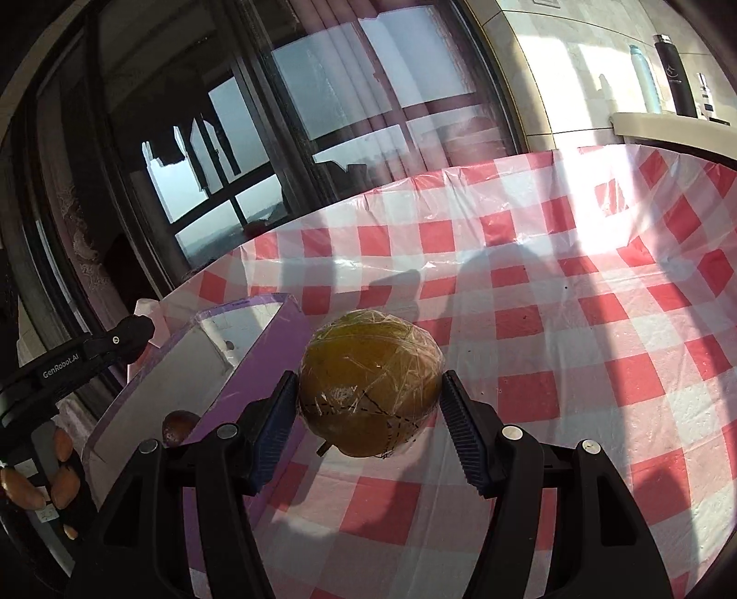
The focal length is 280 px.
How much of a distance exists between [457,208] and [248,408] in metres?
0.436

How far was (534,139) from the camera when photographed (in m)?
0.483

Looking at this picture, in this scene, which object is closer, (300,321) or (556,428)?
(556,428)

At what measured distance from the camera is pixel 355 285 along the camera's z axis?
517 millimetres

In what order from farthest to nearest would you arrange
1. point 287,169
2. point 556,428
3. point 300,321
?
point 287,169 → point 300,321 → point 556,428

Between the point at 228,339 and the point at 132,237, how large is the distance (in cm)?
54.9

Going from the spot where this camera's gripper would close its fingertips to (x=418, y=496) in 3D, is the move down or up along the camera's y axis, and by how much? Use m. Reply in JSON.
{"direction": "down", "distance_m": 0.111}

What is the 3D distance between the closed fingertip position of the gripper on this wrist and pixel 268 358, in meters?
0.151

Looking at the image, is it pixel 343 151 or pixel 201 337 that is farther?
pixel 343 151

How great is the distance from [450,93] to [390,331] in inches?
28.91

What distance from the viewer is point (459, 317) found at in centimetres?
35.9

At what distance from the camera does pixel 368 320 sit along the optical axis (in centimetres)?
11.8

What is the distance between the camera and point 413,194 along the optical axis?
0.440m

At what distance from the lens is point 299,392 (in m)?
0.109

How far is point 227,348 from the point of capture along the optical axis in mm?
438

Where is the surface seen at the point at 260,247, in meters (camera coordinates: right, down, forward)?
(-0.228, -0.121, 0.549)

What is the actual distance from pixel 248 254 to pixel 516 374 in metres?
0.538

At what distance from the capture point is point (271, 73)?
44.1cm

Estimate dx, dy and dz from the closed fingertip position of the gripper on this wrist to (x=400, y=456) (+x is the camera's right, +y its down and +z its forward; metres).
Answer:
(0.026, 0.094, 0.093)

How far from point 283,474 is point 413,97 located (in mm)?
817

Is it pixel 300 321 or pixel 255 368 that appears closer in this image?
pixel 255 368

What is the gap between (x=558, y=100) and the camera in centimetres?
37.7

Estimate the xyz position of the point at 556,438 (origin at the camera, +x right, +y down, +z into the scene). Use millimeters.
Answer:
(149, 106, 173)

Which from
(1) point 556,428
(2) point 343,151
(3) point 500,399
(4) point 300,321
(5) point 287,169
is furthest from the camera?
(2) point 343,151

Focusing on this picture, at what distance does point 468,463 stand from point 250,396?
0.641 feet

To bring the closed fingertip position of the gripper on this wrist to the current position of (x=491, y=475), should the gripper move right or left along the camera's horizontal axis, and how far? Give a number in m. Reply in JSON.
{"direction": "right", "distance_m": 0.031}

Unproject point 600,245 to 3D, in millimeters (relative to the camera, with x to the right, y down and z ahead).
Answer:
(373, -97, 341)
